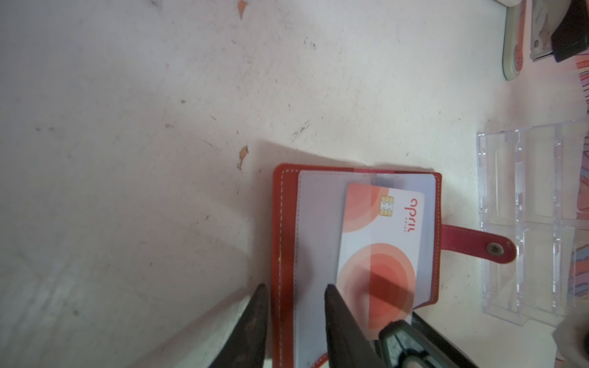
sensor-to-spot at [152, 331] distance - 8 cm
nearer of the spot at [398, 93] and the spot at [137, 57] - the spot at [137, 57]
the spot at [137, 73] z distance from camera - 8 cm
